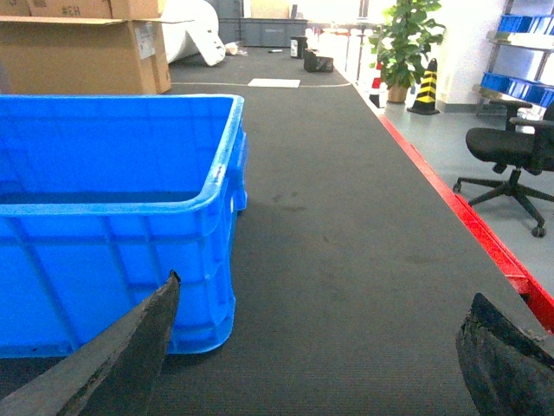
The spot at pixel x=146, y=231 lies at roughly 25.2 centimetres from the camera.
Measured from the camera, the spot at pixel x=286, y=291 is 40.9 centimetres away.
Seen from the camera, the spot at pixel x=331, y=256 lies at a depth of 46.6 centimetres.
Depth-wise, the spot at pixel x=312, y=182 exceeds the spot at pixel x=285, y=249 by 18.5 centimetres.
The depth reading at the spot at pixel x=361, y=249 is 48.4 centimetres.
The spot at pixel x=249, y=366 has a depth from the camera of 32.7 centimetres.
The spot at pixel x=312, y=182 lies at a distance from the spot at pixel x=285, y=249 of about 22.2 centimetres.
